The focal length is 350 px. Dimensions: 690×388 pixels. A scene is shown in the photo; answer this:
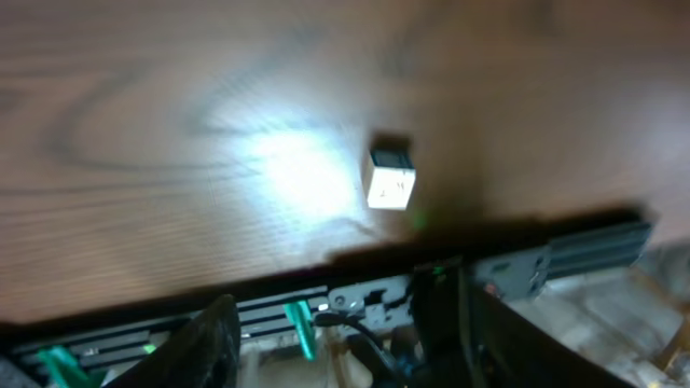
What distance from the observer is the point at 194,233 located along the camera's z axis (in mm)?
286

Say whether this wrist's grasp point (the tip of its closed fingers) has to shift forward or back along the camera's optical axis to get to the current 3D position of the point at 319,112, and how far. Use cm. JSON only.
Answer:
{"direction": "forward", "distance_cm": 14.7}

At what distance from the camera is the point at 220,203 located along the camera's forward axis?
0.27 m

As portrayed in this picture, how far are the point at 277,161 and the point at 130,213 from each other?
123 mm

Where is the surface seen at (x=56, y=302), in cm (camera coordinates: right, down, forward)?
(-25.3, 9.8, 30.8)

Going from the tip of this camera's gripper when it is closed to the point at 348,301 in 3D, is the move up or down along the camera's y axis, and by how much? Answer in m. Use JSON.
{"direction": "down", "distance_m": 0.065}

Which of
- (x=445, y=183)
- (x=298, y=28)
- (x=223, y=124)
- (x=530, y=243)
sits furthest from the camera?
(x=530, y=243)

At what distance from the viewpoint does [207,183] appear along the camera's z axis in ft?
0.86

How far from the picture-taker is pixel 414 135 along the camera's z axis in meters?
0.26

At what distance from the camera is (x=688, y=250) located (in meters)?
0.36

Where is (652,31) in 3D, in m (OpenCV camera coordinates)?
(0.210, -0.109, 0.235)

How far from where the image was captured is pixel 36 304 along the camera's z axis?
0.31 m

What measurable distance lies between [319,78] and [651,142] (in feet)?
0.91

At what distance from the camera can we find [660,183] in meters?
0.31

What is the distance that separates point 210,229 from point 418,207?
0.17 metres

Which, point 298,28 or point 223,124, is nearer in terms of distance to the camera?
point 298,28

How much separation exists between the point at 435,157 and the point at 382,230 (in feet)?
0.26

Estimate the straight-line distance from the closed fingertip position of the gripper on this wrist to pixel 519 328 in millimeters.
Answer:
45

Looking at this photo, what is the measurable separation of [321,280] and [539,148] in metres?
0.21

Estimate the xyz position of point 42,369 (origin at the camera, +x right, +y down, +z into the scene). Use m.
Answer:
(-0.278, 0.165, 0.323)

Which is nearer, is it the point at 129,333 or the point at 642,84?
the point at 642,84

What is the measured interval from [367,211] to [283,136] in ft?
0.31

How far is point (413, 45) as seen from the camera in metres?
0.22

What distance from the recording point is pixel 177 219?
0.28m

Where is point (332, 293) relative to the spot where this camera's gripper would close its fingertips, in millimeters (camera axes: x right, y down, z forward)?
(-8, 55, 216)

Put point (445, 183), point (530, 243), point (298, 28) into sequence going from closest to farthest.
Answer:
point (298, 28) → point (445, 183) → point (530, 243)

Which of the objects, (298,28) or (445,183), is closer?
(298,28)
